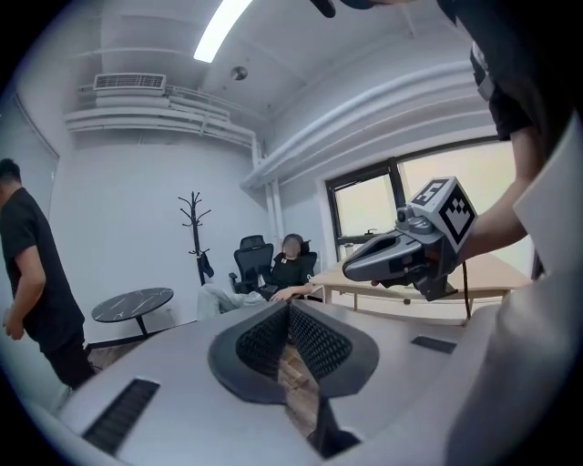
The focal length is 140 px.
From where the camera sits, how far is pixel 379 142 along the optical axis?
1101 millimetres

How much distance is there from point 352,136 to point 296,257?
140.8cm

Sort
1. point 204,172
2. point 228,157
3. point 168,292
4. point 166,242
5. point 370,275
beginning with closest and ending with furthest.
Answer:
1. point 370,275
2. point 168,292
3. point 166,242
4. point 204,172
5. point 228,157

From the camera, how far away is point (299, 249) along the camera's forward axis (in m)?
1.466

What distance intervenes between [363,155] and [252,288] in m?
1.868

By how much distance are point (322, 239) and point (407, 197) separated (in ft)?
3.848

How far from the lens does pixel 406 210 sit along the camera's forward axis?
0.142 meters

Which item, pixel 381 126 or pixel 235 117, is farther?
pixel 235 117

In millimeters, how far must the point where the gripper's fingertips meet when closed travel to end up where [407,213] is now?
167

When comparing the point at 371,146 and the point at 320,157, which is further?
the point at 320,157

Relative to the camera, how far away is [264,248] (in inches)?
67.55

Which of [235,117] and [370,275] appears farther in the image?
[235,117]

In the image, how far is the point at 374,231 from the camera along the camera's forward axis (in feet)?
5.200

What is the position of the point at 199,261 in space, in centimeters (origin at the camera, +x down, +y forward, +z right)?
(33.1, 140.9, -103.7)

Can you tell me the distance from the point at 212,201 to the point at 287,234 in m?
1.283

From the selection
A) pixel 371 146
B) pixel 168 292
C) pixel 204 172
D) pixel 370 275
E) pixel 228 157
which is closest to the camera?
pixel 370 275

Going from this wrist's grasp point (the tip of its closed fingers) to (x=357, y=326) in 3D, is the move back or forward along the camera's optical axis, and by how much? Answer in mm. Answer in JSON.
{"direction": "back", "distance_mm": 54}

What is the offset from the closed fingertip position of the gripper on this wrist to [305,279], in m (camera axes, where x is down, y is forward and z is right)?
(0.364, 1.070, 0.144)

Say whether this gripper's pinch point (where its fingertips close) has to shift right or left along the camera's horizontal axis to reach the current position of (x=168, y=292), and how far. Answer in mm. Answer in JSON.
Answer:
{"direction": "left", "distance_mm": 1137}

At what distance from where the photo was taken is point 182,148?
1.576 meters

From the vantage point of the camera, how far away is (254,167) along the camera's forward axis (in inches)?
74.62

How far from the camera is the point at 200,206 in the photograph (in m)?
1.734

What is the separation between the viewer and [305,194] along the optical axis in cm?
193.9

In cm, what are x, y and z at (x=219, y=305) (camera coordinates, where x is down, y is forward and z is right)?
(56.6, 93.5, -53.6)

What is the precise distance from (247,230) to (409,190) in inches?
91.13

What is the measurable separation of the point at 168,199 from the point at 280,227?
166.9cm

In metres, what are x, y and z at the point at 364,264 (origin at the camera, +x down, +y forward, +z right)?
(0.032, 0.128, 0.078)
